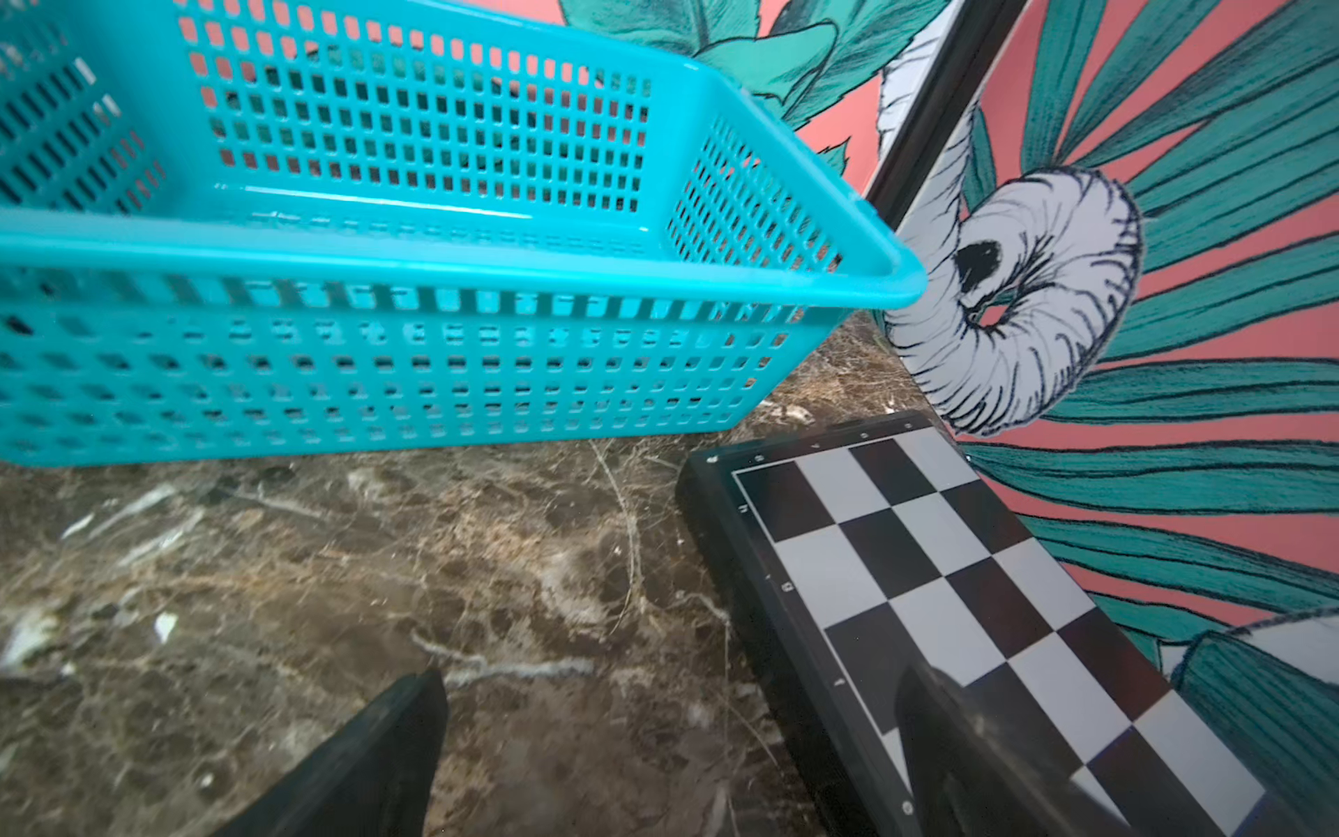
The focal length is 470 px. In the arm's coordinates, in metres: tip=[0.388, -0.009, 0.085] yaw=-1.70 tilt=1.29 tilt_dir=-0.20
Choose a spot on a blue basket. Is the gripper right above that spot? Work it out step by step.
Blue basket: pixel (346, 300)
Where the gripper would land: (611, 785)
Gap right in the picture ≈ -0.093 m
Gap up in the picture ≈ 0.079 m
Picture right, in the arm's axes = (cos(yaw), sin(yaw)) = (cos(-1.70), sin(-1.70)) = (-0.129, -0.992)
Picture up, in the arm's axes = (-sin(yaw), cos(yaw)) = (0.992, -0.129)
Move = gap right × picture right + gap up × picture up = -0.093 × (-0.129, -0.992) + 0.079 × (0.992, -0.129) = (0.090, 0.082) m
New position = tip + move = (0.388, -0.009) + (0.090, 0.082) = (0.478, 0.073) m
Distance to move = √(0.090² + 0.082²) = 0.122 m
Lined up (within 0.02 m)? 0.122 ≥ 0.02, so no
